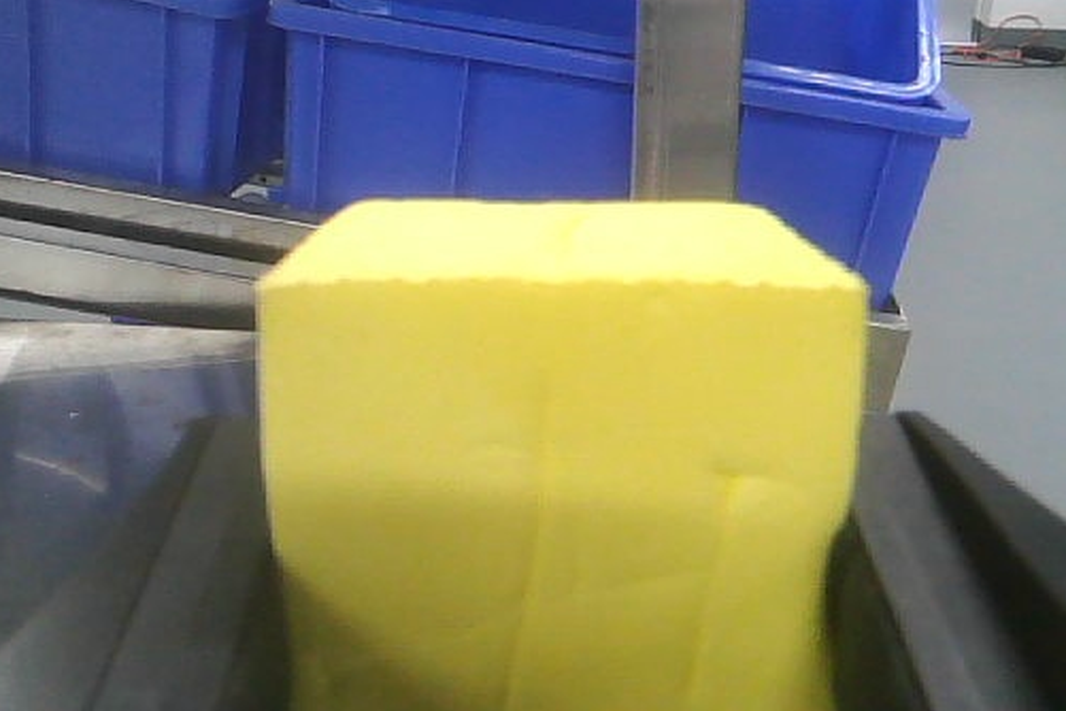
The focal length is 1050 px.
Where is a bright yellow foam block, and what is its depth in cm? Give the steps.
Position in the image: (556, 367)
Edge pixels: (264, 473), (854, 473)
Apparent size = 854 − 264 = 590 px
Real size ≈ 5.1 cm
Distance from the camera = focal length × real size ÷ apparent size = 1050 × 5.1 ÷ 590 = 9.1 cm
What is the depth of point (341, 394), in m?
0.086
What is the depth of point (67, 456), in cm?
56.5
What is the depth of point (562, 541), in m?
0.093
